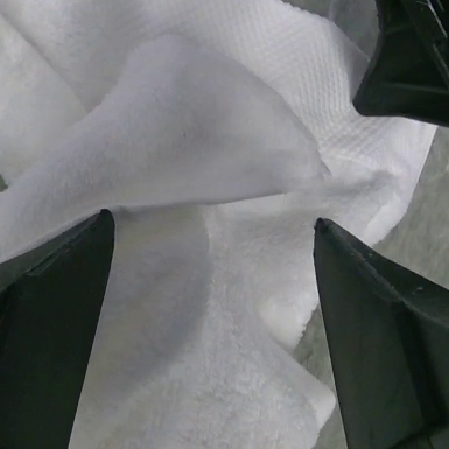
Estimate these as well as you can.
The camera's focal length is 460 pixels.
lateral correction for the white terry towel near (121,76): left
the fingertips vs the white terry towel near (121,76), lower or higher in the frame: lower
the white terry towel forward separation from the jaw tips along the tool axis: 8.3 cm
